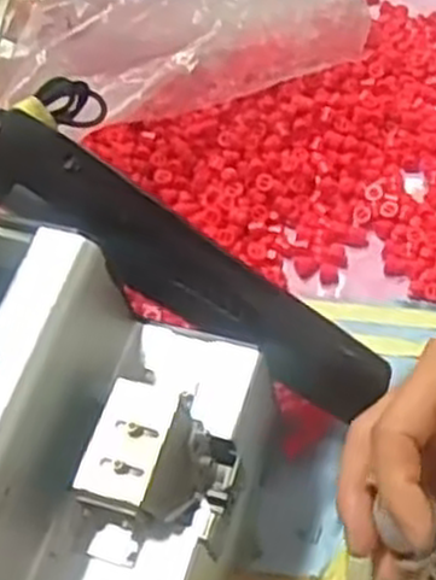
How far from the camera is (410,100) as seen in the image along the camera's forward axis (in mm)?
525

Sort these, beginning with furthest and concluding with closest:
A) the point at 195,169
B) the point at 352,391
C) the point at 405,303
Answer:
the point at 195,169
the point at 405,303
the point at 352,391

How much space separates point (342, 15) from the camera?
0.53 metres

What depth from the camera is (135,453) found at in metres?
0.34

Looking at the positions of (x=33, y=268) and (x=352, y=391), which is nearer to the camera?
(x=33, y=268)

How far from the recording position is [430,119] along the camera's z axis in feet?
1.69

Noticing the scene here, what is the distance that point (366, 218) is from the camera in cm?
49.0

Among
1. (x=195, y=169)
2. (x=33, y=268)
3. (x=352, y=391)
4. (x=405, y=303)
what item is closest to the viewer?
(x=33, y=268)

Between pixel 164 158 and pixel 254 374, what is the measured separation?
189 millimetres

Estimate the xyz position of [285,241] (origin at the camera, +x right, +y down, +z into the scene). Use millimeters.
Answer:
(36, -26, 494)

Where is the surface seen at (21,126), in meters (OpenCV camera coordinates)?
(-0.079, -0.067, 0.375)

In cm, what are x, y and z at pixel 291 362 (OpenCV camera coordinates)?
(3.2, 3.1, 40.1)

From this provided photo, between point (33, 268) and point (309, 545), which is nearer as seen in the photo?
point (33, 268)

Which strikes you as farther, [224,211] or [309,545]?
[224,211]

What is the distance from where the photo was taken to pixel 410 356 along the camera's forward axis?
0.45m

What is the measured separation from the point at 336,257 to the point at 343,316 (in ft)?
0.12

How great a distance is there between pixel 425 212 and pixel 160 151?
154 mm

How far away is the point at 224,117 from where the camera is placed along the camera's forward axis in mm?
530

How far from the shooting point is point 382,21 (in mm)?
575

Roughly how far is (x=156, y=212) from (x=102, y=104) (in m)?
0.09

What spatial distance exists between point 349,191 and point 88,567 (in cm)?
24.7

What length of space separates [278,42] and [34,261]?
0.779 ft

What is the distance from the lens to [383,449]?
333mm
